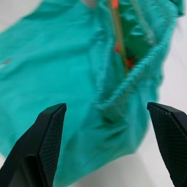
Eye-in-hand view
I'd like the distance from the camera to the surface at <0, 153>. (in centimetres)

18.7 centimetres

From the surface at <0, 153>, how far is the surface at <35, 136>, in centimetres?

16.2 centimetres

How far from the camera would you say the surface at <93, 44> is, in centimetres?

25.0 centimetres

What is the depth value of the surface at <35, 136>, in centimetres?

6.5 centimetres

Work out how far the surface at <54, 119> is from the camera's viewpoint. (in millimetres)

77 millimetres

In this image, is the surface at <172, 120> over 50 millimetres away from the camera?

Yes

